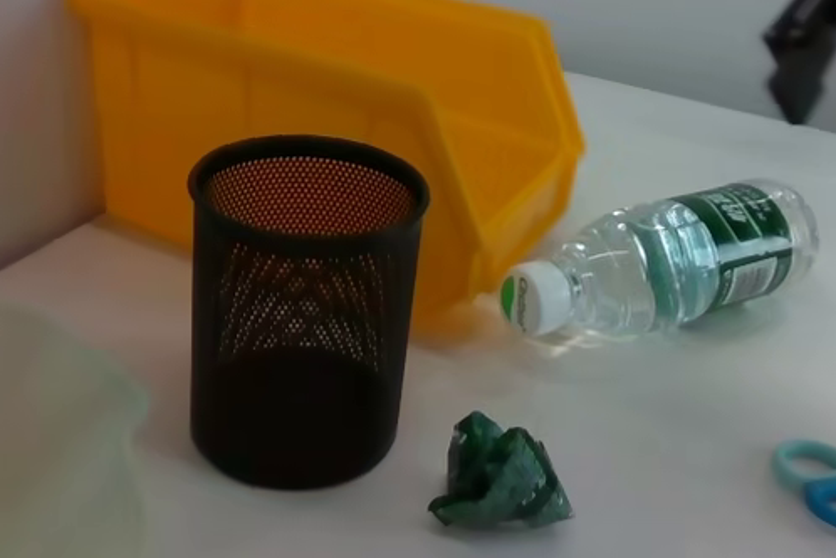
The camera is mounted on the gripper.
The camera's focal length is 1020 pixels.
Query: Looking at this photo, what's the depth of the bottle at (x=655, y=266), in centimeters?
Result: 45.9 cm
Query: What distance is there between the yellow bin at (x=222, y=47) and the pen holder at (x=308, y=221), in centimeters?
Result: 9.3 cm
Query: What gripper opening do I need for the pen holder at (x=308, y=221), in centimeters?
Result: 7.5 cm
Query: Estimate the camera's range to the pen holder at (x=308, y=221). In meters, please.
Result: 0.395 m
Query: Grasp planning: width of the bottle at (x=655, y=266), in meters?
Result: 0.058 m
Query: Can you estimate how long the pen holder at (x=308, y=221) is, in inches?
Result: 5.1 in
